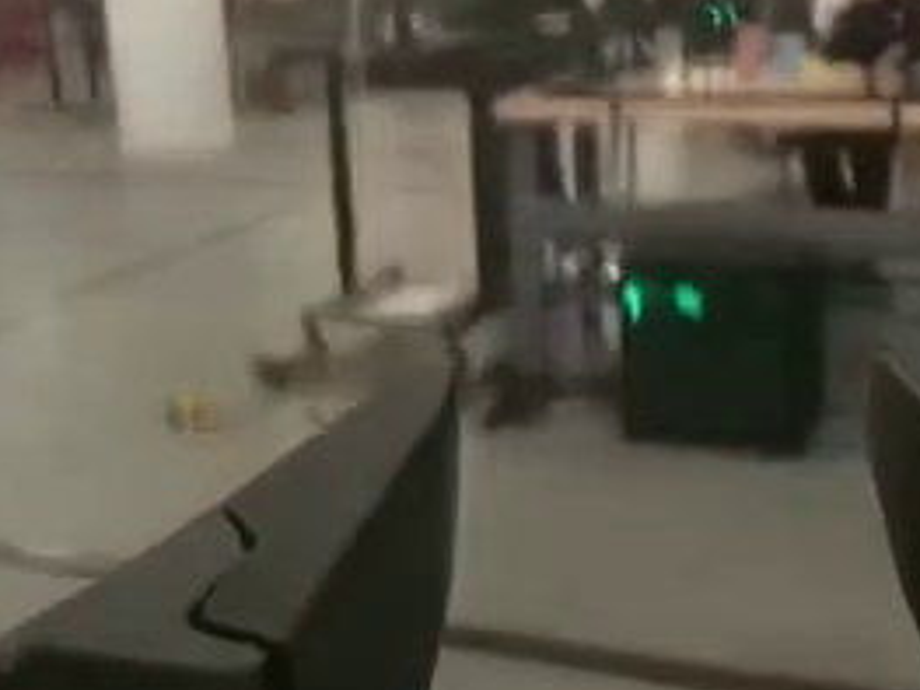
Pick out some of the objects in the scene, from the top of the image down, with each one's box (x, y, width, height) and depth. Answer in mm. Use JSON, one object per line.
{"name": "black computer tower", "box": [616, 249, 210, 206], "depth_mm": 2832}
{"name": "small yellow object", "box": [164, 392, 56, 42], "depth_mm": 3174}

